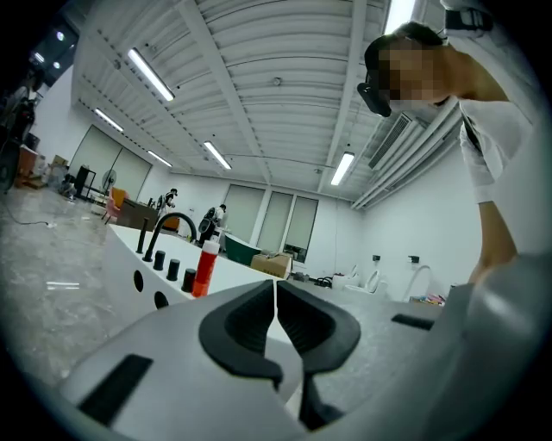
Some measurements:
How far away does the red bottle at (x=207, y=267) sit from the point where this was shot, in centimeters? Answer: 41.6 centimeters
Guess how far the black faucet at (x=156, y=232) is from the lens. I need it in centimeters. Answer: 49.3 centimeters
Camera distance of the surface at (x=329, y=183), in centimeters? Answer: 373.9 centimeters
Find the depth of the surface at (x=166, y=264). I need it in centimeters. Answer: 53.6 centimeters
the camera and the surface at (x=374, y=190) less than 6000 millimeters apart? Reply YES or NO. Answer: YES
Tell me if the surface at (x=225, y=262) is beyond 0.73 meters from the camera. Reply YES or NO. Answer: YES
